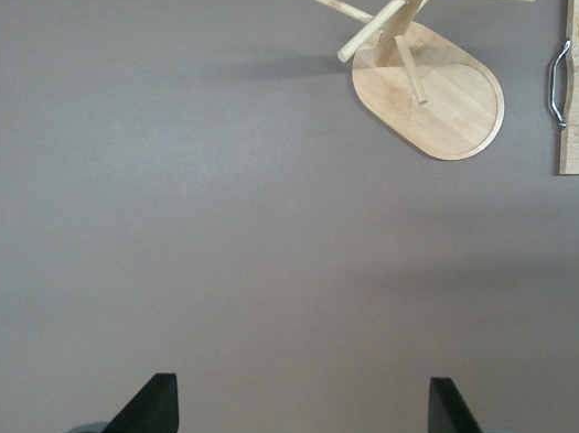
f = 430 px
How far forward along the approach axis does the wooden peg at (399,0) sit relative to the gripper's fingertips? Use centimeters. 20.3
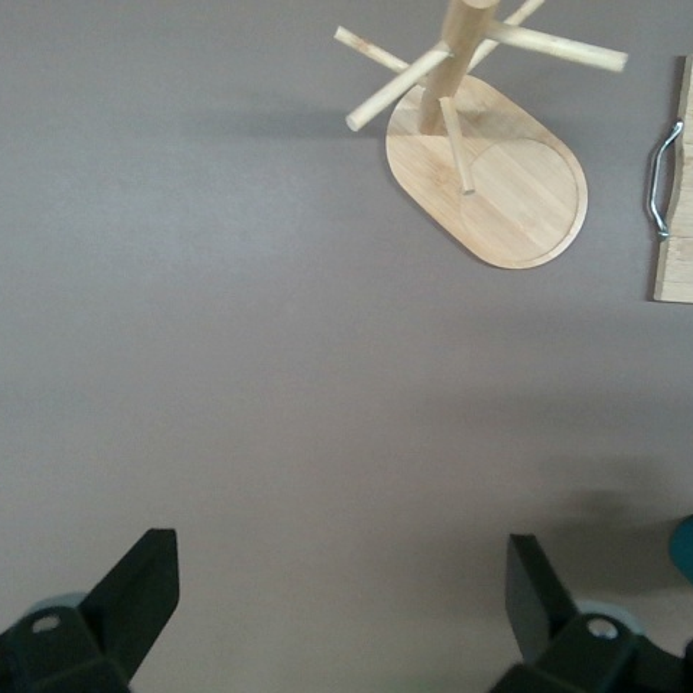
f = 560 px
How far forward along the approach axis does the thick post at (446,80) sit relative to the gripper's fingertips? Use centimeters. 23.6
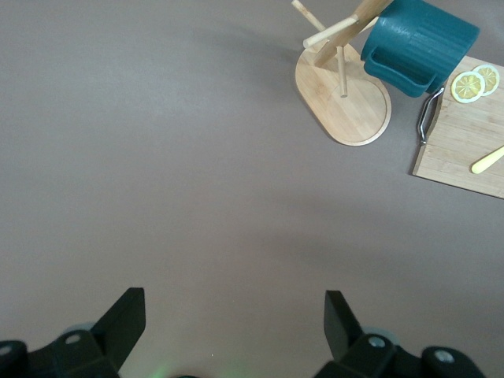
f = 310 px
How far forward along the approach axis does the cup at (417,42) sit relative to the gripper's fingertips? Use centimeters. 17.8
